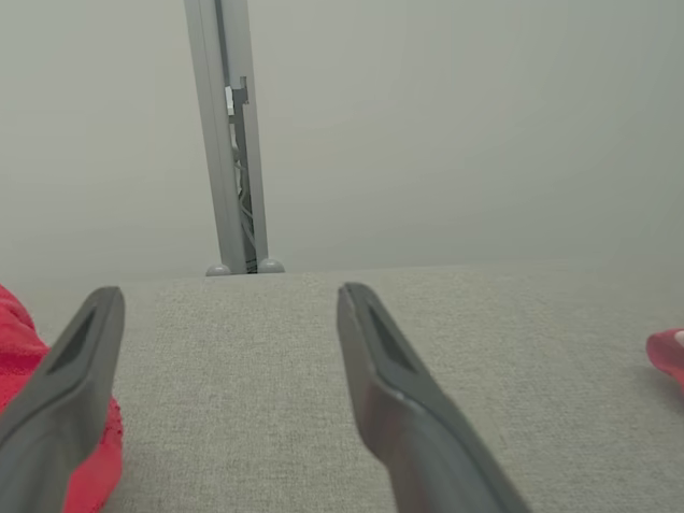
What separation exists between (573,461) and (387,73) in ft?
1.642

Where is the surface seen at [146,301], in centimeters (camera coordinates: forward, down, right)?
(41.8, 3.8, -15.6)

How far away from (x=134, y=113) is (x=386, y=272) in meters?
0.412

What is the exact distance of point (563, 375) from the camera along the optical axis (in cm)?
33.7

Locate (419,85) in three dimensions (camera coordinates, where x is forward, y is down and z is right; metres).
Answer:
(0.672, -0.210, 0.094)

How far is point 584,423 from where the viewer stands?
301mm

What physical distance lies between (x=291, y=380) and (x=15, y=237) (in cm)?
61.8

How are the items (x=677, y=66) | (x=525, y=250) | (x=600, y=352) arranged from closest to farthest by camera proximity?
1. (x=600, y=352)
2. (x=677, y=66)
3. (x=525, y=250)

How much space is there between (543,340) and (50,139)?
0.632m

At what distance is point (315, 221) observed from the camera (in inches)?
29.65

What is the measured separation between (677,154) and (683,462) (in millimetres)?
557

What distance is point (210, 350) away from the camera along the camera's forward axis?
35.1 centimetres

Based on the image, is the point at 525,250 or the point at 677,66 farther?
the point at 525,250

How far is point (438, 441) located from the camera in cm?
7.6

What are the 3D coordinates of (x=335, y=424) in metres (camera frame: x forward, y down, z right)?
(0.292, 0.086, -0.005)

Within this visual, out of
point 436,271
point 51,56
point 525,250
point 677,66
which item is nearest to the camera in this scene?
point 436,271

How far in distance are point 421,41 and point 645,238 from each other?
393 mm

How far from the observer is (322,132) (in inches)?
27.31

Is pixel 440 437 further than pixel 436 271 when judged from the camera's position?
No

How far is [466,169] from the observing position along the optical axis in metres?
0.726

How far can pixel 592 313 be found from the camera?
1.334 ft

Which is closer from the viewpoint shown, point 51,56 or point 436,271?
point 436,271

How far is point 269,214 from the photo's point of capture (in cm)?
74.5
